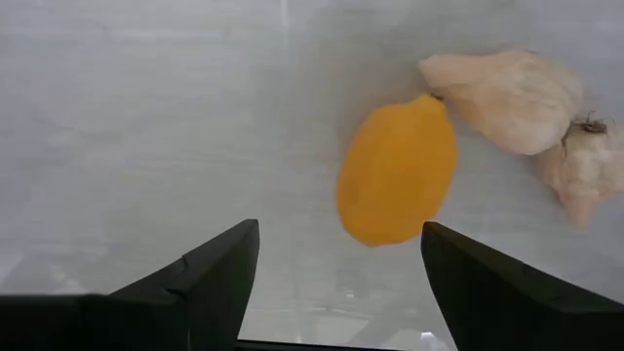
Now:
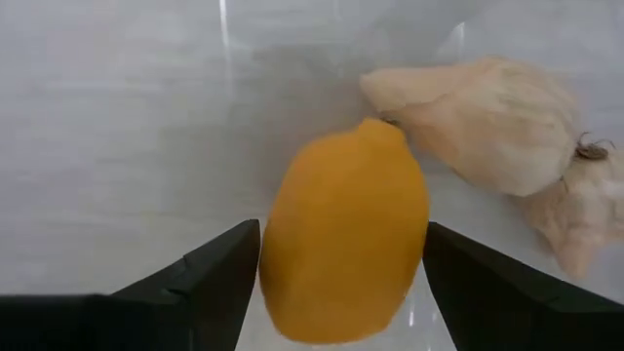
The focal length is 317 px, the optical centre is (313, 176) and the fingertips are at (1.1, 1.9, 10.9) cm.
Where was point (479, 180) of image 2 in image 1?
[499, 143]
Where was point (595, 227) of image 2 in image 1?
[588, 183]
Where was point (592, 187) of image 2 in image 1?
[588, 153]
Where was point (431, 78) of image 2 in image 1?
[472, 66]
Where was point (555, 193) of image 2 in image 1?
[558, 156]
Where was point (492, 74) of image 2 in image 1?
[517, 66]
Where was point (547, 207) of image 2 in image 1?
[554, 166]
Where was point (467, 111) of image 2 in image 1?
[495, 92]
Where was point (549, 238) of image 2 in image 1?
[558, 192]
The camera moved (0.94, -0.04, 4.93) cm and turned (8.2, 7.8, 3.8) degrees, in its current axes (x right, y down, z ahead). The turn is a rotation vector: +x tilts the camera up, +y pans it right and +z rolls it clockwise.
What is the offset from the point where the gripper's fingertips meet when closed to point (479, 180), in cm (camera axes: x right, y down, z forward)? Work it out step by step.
Same point in image 1: (499, 143)
Lens distortion: small
Without the rotation = (499, 143) rotated by (-8.2, -7.8, -3.8) degrees = (443, 179)
Shift in x = 443 - 479 = -36 px
Pixels from centre = 443 - 313 = 130 px
Depth = (focal length * move right - pixels from centre * move ahead) / shift = (317 * 0.94 - 130 * 4.93) / (-36) = (297.98 - 640.9) / (-36) = -342.92 / (-36) = 9.5 cm
Right of the camera = (x - centre x) * depth / focal length = (479 - 313) * 9.5 / 317 = 5.0 cm
Down from the camera = (y - centre y) * depth / focal length = (180 - 176) * 9.5 / 317 = 0.1 cm
From the fingertips = (right, down, depth) - fingertips = (5.0, 0.1, 9.5) - (1.1, 1.9, 10.9) = (3.9, -1.8, -1.4) cm
Would closing now pinch that exact spot? no
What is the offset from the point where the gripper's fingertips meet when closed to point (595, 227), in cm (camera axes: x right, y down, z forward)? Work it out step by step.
Same point in image 1: (588, 183)
Lens distortion: small
Without the rotation = (588, 183) rotated by (-8.2, -7.8, -3.8) degrees = (523, 211)
Shift in x = 523 - 595 = -72 px
Pixels from centre = 523 - 313 = 210 px
Depth = (focal length * move right - pixels from centre * move ahead) / shift = (317 * 0.94 - 210 * 4.93) / (-72) = (297.98 - 1035.3) / (-72) = -737.32 / (-72) = 10.2 cm
Right of the camera = (x - centre x) * depth / focal length = (595 - 313) * 10.2 / 317 = 9.1 cm
Down from the camera = (y - centre y) * depth / focal length = (227 - 176) * 10.2 / 317 = 1.6 cm
From the fingertips = (right, down, depth) - fingertips = (9.1, 1.6, 10.2) - (1.1, 1.9, 10.9) = (8.0, -0.3, -0.7) cm
Would closing now pinch that exact spot? no
